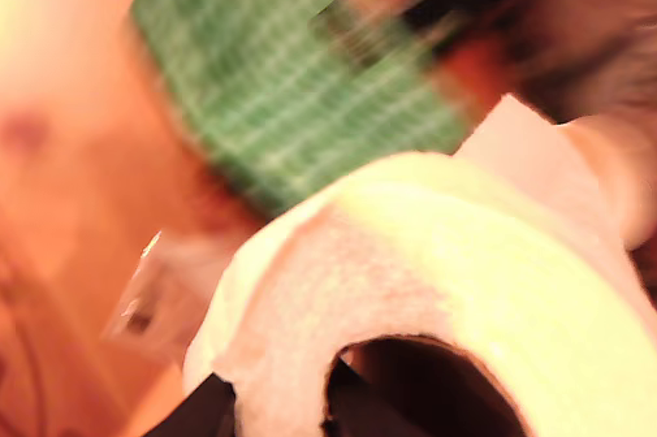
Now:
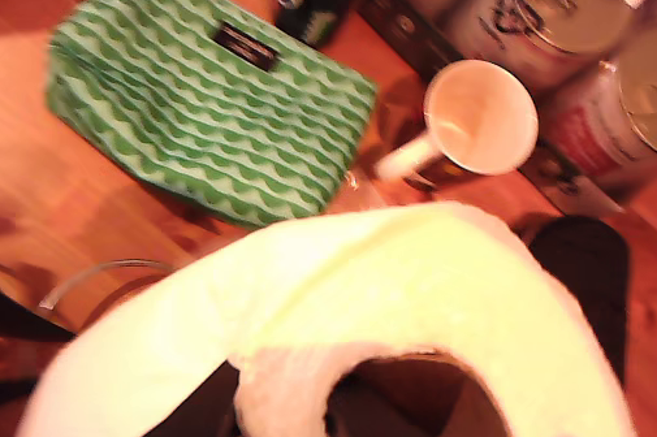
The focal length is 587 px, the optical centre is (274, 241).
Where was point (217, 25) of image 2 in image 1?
[327, 6]
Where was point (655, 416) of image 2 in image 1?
out of view
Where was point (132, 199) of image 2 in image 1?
[173, 151]
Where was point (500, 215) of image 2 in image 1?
hidden
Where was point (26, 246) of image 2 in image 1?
[49, 158]
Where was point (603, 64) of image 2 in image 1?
out of view
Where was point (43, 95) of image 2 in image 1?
[126, 18]
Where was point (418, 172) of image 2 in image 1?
hidden
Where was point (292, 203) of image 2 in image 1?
hidden
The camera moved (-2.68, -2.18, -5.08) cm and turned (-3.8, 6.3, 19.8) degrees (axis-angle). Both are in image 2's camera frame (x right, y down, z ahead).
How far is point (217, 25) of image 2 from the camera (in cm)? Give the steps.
In image 1: (327, 6)
Lens distortion: small
With the camera's turn undone = (327, 6) rotated by (3.8, -6.3, -19.8) degrees = (172, -34)
Disparity in y = -34 - 25 = -59 px
Pixels from centre = -34 - 241 = -275 px
Depth = (focal length * move down - pixels from centre * move ahead) / disparity = (587 * (-2.18) - (-275) * (-5.08)) / (-59) = (-1279.66 - 1397) / (-59) = -2676.66 / (-59) = 45.4 cm
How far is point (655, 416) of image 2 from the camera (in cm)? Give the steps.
In image 1: out of view, so can't triangulate
Depth by eye ~ 49.7 cm
